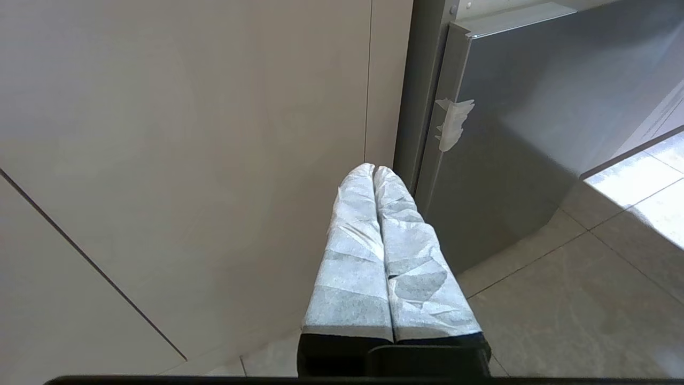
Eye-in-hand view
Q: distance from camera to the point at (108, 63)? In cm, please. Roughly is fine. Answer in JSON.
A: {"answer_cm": 36}
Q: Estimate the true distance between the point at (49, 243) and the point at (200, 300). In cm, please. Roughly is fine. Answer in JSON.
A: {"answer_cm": 31}
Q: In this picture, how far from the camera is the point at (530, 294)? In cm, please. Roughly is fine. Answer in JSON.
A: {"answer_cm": 111}
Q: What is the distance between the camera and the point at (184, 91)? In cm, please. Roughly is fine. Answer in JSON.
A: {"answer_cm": 41}
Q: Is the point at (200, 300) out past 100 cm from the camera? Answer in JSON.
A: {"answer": false}
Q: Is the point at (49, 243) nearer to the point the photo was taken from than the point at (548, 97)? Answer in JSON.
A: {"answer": true}
